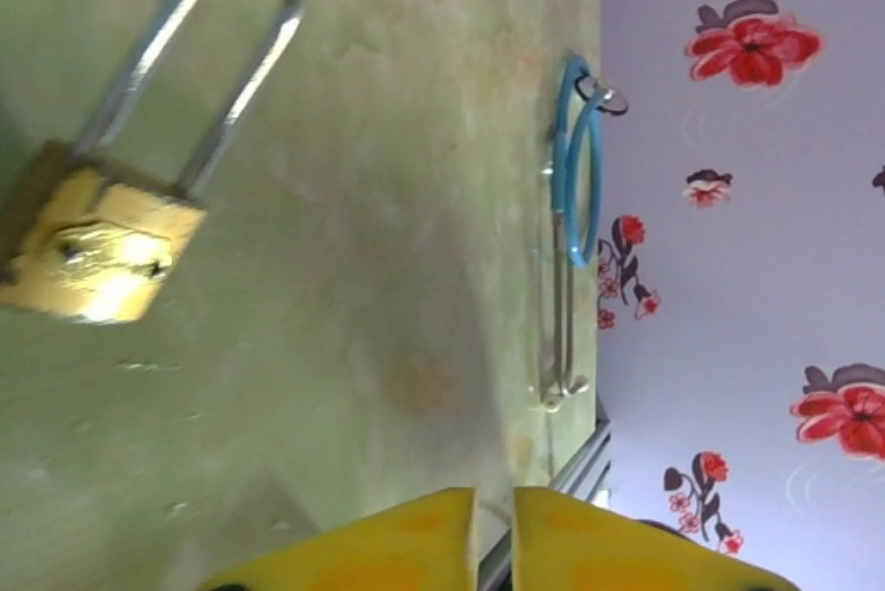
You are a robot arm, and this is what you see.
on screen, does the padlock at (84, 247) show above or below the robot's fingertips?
Above.
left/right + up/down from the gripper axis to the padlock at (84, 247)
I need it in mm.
Left by 65 mm / up by 24 mm.
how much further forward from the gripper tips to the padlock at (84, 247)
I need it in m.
0.023 m.
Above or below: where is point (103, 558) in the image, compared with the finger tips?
Below.
